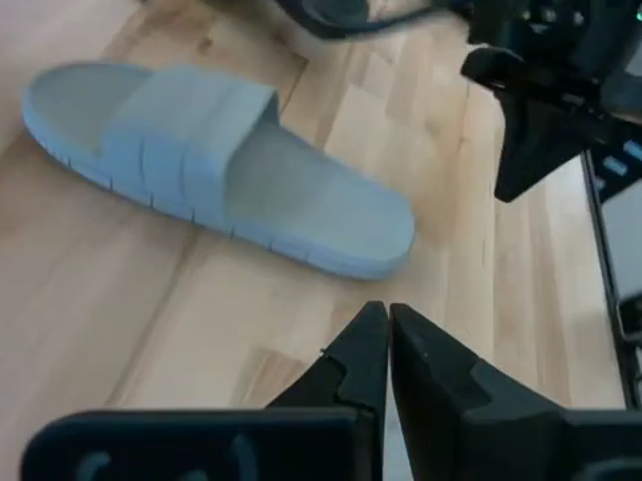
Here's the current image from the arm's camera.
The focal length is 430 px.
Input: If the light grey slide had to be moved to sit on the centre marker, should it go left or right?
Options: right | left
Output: right
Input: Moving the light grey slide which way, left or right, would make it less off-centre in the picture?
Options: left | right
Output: right
